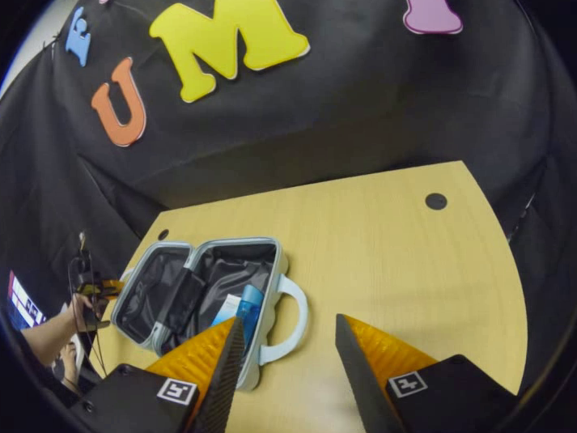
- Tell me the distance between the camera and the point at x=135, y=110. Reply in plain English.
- The depth at the point at x=135, y=110 is 63.1 cm.
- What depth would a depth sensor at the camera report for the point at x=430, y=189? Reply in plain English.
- The point at x=430, y=189 lies at roughly 57.4 cm from the camera.
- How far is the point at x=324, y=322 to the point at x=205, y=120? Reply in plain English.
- Straight-line distance, the point at x=324, y=322 to the point at x=205, y=120: 62.3 cm.
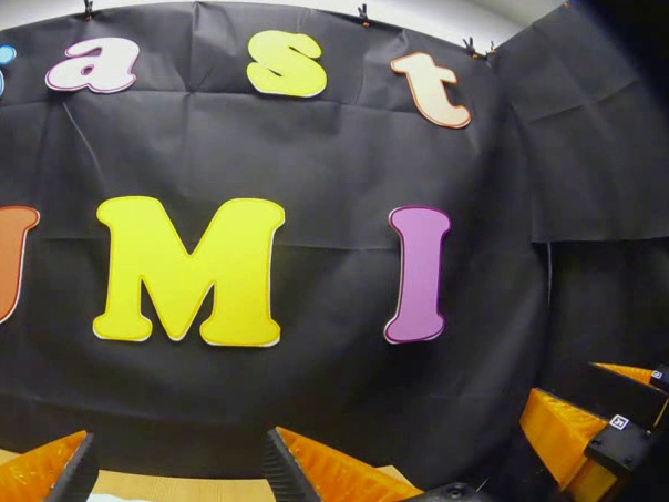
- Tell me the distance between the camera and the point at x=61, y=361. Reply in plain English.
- The depth at the point at x=61, y=361 is 43.8 cm.
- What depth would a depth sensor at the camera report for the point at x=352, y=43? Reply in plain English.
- The point at x=352, y=43 lies at roughly 78.5 cm from the camera.
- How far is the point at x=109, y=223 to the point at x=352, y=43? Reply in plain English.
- Straight-line distance, the point at x=109, y=223 to the point at x=352, y=43: 78.3 cm.
